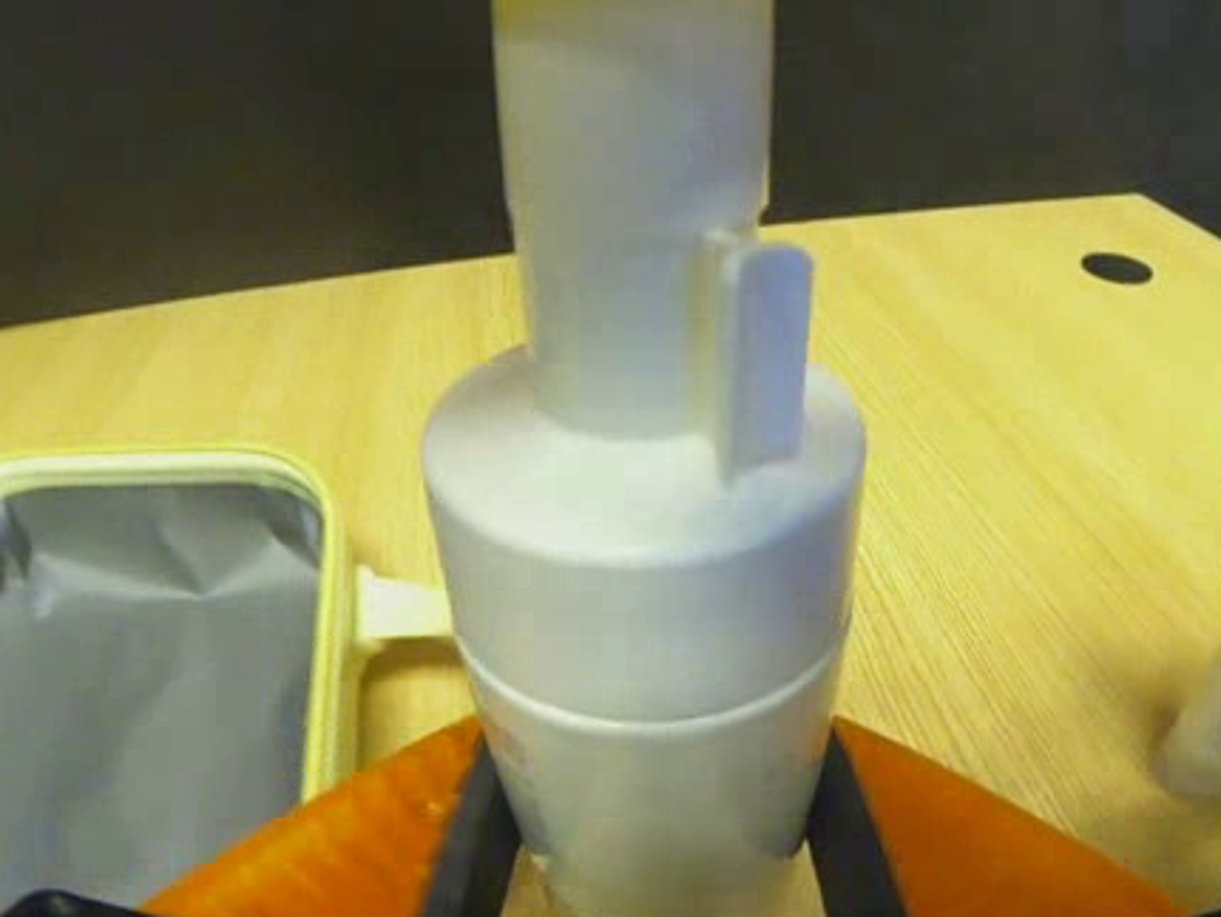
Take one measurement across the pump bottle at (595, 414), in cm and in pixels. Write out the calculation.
Real size ≈ 4.3 cm
Endpoints: (430, 420), (853, 405)
Apparent size = sqrt((853 - 430)^2 + (420 - 405)^2) = 423 px
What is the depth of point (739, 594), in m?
0.079
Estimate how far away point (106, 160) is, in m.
0.538
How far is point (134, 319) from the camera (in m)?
0.627
